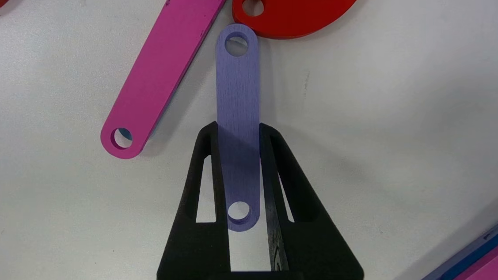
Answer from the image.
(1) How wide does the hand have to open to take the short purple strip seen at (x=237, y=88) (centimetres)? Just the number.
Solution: 1.6
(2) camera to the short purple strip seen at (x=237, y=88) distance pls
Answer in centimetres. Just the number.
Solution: 11.3
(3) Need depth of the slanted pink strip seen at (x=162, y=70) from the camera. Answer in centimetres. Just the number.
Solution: 12.2
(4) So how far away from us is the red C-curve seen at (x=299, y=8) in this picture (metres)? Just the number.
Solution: 0.118
